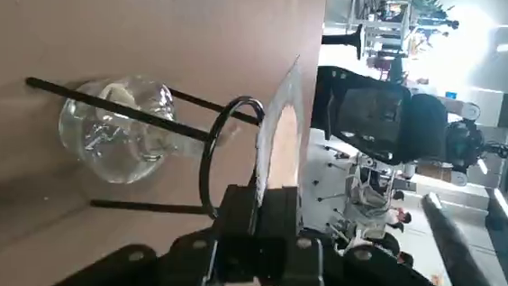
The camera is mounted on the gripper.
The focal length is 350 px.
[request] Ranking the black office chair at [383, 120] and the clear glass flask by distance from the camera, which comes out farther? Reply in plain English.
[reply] The black office chair is further.
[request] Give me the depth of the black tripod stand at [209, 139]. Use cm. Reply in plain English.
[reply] 19.4 centimetres.
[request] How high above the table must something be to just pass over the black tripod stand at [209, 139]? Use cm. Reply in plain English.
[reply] Its top is 12.5 centimetres up.
